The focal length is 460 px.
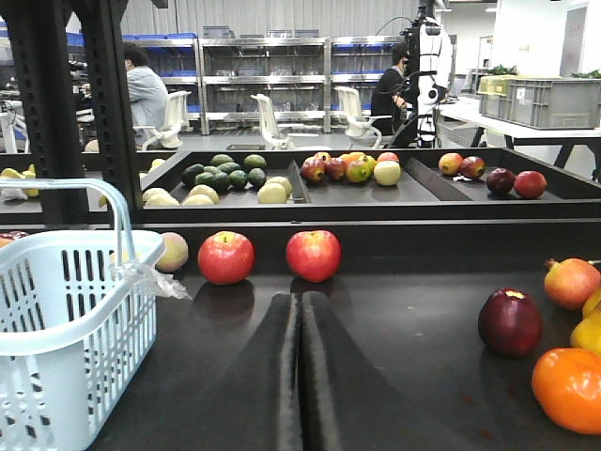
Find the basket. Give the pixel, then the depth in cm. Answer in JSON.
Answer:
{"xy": [66, 329], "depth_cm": 39.2}

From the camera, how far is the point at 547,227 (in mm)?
900

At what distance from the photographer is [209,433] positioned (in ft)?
0.198

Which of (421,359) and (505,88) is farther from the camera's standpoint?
(505,88)

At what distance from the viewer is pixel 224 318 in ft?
2.323

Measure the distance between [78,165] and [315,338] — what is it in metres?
0.997

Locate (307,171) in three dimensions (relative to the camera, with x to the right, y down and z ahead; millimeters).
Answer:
(27, -131, 1454)

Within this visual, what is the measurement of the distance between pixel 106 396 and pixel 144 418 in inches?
1.86

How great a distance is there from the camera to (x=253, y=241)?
911mm

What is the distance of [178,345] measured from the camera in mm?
639

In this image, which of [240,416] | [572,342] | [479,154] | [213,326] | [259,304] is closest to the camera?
[240,416]

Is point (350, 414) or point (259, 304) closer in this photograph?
point (350, 414)

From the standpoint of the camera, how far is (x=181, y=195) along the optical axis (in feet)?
4.389

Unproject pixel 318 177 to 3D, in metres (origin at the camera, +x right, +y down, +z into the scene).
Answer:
(0.062, -0.114, 1.457)

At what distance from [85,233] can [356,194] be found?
850mm

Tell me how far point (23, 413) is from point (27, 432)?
2.3cm

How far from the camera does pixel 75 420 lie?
1.419 feet

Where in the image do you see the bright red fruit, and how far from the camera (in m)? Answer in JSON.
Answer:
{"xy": [226, 256], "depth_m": 0.779}

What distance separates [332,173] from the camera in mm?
1501
